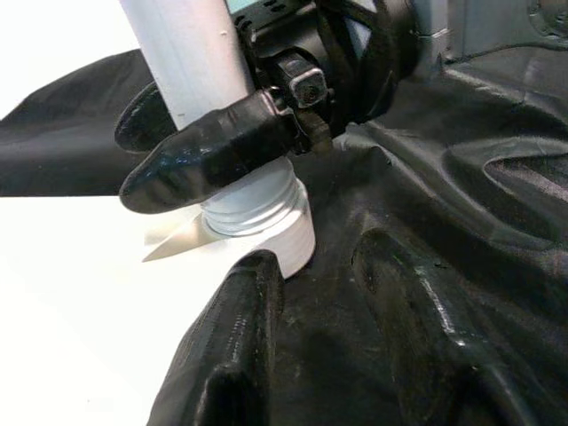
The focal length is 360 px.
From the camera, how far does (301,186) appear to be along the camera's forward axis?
6.79 inches

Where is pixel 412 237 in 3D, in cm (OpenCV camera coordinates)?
(6.3, 1.2, 18.5)

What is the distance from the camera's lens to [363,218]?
20.1cm

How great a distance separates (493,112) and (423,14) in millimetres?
143

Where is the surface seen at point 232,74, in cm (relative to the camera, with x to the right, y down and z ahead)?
(-2.0, -4.9, 12.6)

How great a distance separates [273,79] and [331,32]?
2.6cm

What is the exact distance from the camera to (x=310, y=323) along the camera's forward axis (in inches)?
6.53

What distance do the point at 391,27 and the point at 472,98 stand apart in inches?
6.11

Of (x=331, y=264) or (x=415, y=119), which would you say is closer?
(x=331, y=264)

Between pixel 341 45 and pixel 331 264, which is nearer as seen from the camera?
pixel 341 45

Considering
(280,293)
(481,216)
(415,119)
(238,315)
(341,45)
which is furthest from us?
(415,119)

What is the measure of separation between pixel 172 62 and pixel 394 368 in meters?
0.12

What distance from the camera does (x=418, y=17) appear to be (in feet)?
0.40

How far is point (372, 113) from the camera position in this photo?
138mm

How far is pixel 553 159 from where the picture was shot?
198mm

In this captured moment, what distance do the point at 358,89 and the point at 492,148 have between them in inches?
4.88

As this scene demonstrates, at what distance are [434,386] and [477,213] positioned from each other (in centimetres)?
14.7

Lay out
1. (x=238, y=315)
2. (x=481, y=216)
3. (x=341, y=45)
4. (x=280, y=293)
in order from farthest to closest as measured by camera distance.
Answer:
(x=481, y=216)
(x=341, y=45)
(x=280, y=293)
(x=238, y=315)

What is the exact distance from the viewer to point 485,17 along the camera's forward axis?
0.387 ft

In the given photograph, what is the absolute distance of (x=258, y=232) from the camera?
15.7 centimetres

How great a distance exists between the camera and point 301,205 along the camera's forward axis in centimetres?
16.6

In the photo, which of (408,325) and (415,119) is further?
(415,119)

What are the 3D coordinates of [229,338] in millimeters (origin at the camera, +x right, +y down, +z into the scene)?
(-10, 22, 63)
